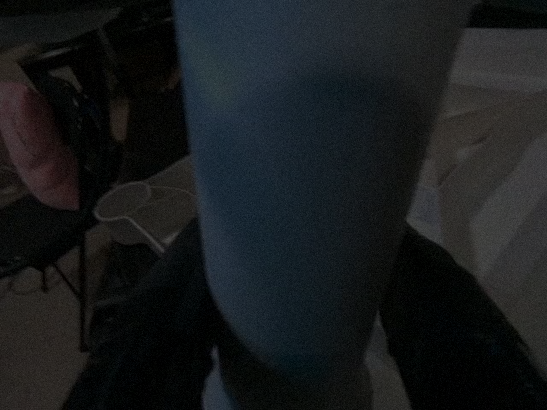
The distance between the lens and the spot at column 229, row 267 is 67 mm.
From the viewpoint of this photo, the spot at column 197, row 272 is 74 mm away.
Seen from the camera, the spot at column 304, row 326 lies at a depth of 70 mm.
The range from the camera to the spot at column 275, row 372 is 78 mm.
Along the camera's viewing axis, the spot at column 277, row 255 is 61 mm out.
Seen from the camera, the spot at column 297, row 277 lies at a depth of 63 mm.
